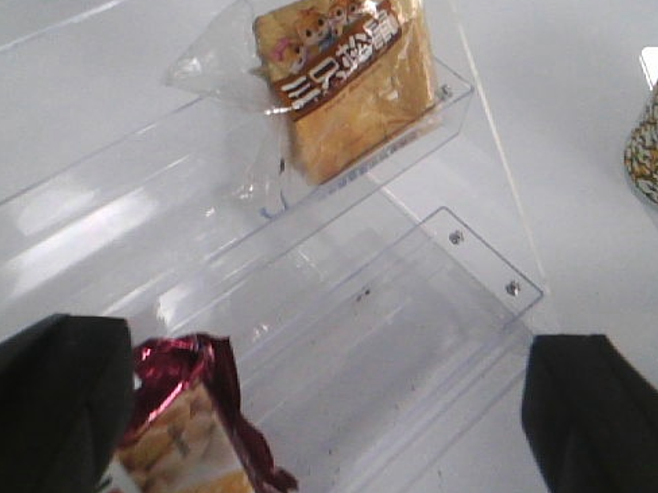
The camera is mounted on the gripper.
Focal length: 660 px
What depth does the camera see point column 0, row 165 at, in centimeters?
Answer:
44.2 cm.
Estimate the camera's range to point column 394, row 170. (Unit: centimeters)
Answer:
45.2 cm.
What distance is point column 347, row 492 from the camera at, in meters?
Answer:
0.339 m.
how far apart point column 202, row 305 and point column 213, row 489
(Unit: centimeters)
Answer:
14.1 cm.
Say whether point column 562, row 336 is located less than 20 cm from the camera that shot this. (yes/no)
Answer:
Yes.
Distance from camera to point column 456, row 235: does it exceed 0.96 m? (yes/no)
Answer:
No.
